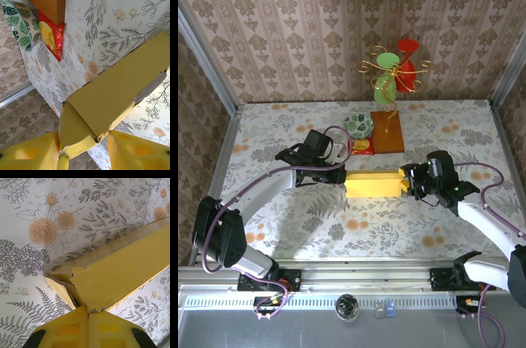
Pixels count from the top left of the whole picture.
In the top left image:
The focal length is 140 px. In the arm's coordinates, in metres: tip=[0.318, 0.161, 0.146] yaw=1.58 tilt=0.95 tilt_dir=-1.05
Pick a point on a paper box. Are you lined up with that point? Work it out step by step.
Paper box: pixel (116, 81)
Spot straight below the gripper: (84, 137)
Error right in the picture ≈ -0.011 m (measured in the arm's xy plane; from this camera angle, the point appears right of the landing spot)
Error up in the picture ≈ 0.017 m
Picture right, in the arm's axes = (cos(yaw), sin(yaw)) = (cos(1.58), sin(1.58)) = (-0.009, 1.000)
Picture up, in the arm's axes = (-sin(yaw), cos(yaw)) = (-1.000, -0.009)
Move = error right × picture right + error up × picture up = -0.011 × (-0.009, 1.000) + 0.017 × (-1.000, -0.009) = (-0.017, -0.011) m
Target = tip + move = (0.318, 0.161) + (-0.017, -0.011) = (0.301, 0.150) m
Length of the move = √((-0.017)² + (-0.011)²) = 0.02025 m
Lined up (within 0.02 m)? 0.02025 ≥ 0.02, so no
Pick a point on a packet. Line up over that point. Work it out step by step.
Packet: pixel (51, 35)
Spot straight below the gripper: (84, 137)
Error right in the picture ≈ -0.234 m
Error up in the picture ≈ -0.061 m (measured in the arm's xy plane; from this camera angle, the point appears above the landing spot)
Picture right, in the arm's axes = (cos(yaw), sin(yaw)) = (cos(1.58), sin(1.58)) = (-0.009, 1.000)
Picture up, in the arm's axes = (-sin(yaw), cos(yaw)) = (-1.000, -0.009)
Move = error right × picture right + error up × picture up = -0.234 × (-0.009, 1.000) + (-0.061) × (-1.000, -0.009) = (0.063, -0.233) m
Target = tip + move = (0.318, 0.161) + (0.063, -0.233) = (0.381, -0.072) m
Length of the move = √(0.063² + (-0.233)²) = 0.241 m
Lined up to begin with (within 0.02 m)? 0.241 ≥ 0.02, so no
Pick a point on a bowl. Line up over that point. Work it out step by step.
Bowl: pixel (17, 21)
Spot straight below the gripper: (84, 137)
Error right in the picture ≈ -0.363 m
Error up in the picture ≈ -0.065 m (measured in the arm's xy plane; from this camera angle, the point appears above the landing spot)
Picture right, in the arm's axes = (cos(yaw), sin(yaw)) = (cos(1.58), sin(1.58)) = (-0.009, 1.000)
Picture up, in the arm's axes = (-sin(yaw), cos(yaw)) = (-1.000, -0.009)
Move = error right × picture right + error up × picture up = -0.363 × (-0.009, 1.000) + (-0.065) × (-1.000, -0.009) = (0.068, -0.362) m
Target = tip + move = (0.318, 0.161) + (0.068, -0.362) = (0.386, -0.201) m
Length of the move = √(0.068² + (-0.362)²) = 0.368 m
Lined up to begin with (within 0.02 m)? 0.368 ≥ 0.02, so no
